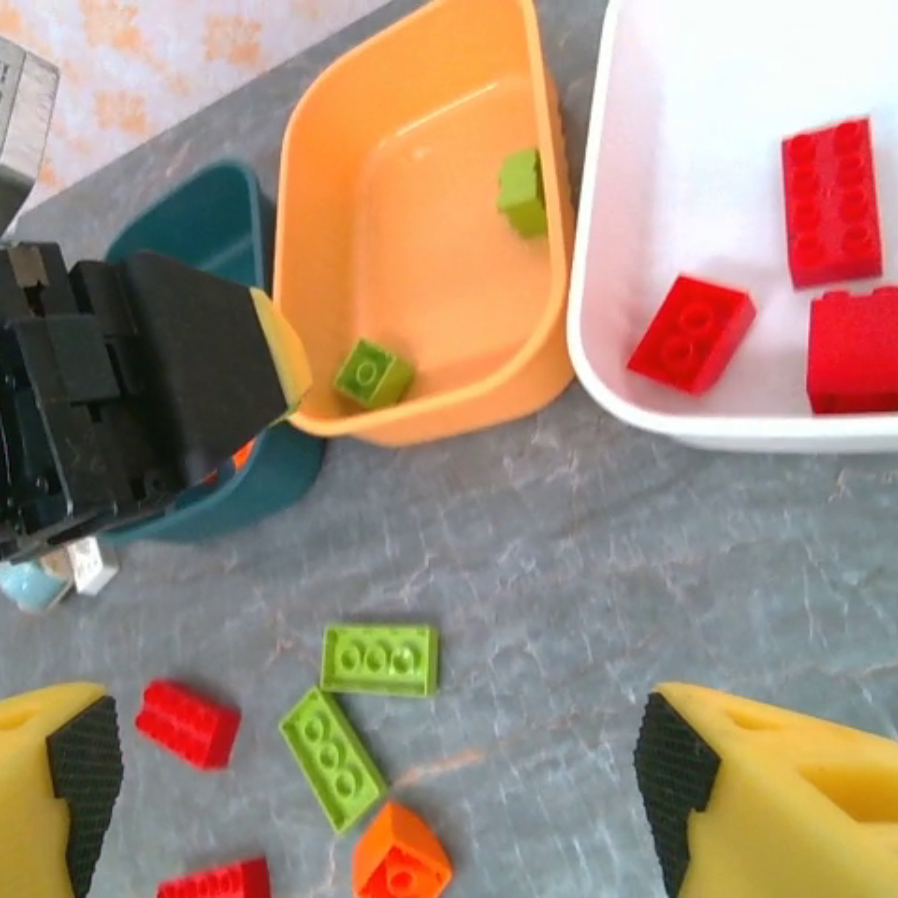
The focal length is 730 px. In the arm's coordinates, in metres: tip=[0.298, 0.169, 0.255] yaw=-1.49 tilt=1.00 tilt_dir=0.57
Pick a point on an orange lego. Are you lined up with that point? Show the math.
Orange lego: pixel (401, 861)
Spot straight below the gripper: (751, 732)
Error right in the image ≈ -0.143 m
Error up in the image ≈ -0.052 m
Image right, in the arm's axes = (cos(yaw), sin(yaw)) = (cos(-1.49), sin(-1.49)) = (0.081, -0.997)
Image up, in the arm's axes = (-sin(yaw), cos(yaw)) = (0.997, 0.081)
Move = error right × image right + error up × image up = -0.143 × (0.081, -0.997) + (-0.052) × (0.997, 0.081) = (-0.063, 0.138) m
Target = tip + move = (0.298, 0.169) + (-0.063, 0.138) = (0.235, 0.307) m
Distance to move = √((-0.063)² + 0.138²) = 0.152 m
Lined up (within 0.02 m)? 0.152 ≥ 0.02, so no
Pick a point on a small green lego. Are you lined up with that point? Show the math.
Small green lego: pixel (369, 655)
Spot straight below the gripper: (751, 732)
Error right in the image ≈ -0.168 m
Error up in the image ≈ 0.037 m
Image right, in the arm's axes = (cos(yaw), sin(yaw)) = (cos(-1.49), sin(-1.49)) = (0.081, -0.997)
Image up, in the arm's axes = (-sin(yaw), cos(yaw)) = (0.997, 0.081)
Move = error right × image right + error up × image up = -0.168 × (0.081, -0.997) + 0.037 × (0.997, 0.081) = (0.023, 0.170) m
Target = tip + move = (0.298, 0.169) + (0.023, 0.170) = (0.321, 0.339) m
Distance to move = √(0.023² + 0.170²) = 0.172 m
Lined up (within 0.02 m)? 0.172 ≥ 0.02, so no
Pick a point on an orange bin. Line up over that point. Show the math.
Orange bin: pixel (397, 251)
Spot straight below the gripper: (751, 732)
Error right in the image ≈ -0.148 m
Error up in the image ≈ 0.275 m
Image right, in the arm's axes = (cos(yaw), sin(yaw)) = (cos(-1.49), sin(-1.49)) = (0.081, -0.997)
Image up, in the arm's axes = (-sin(yaw), cos(yaw)) = (0.997, 0.081)
Move = error right × image right + error up × image up = -0.148 × (0.081, -0.997) + 0.275 × (0.997, 0.081) = (0.262, 0.170) m
Target = tip + move = (0.298, 0.169) + (0.262, 0.170) = (0.560, 0.339) m
Distance to move = √(0.262² + 0.170²) = 0.312 m
Lined up before moving (within 0.02 m)? 0.312 ≥ 0.02, so no
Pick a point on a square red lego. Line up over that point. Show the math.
Square red lego: pixel (859, 335)
Spot straight below the gripper: (751, 732)
Error right in the image ≈ 0.066 m
Error up in the image ≈ 0.132 m
Image right, in the arm's axes = (cos(yaw), sin(yaw)) = (cos(-1.49), sin(-1.49)) = (0.081, -0.997)
Image up, in the arm's axes = (-sin(yaw), cos(yaw)) = (0.997, 0.081)
Move = error right × image right + error up × image up = 0.066 × (0.081, -0.997) + 0.132 × (0.997, 0.081) = (0.137, -0.055) m
Target = tip + move = (0.298, 0.169) + (0.137, -0.055) = (0.435, 0.114) m
Distance to move = √(0.137² + (-0.055)²) = 0.148 m
Lined up before moving (within 0.02 m)? 0.148 ≥ 0.02, so no
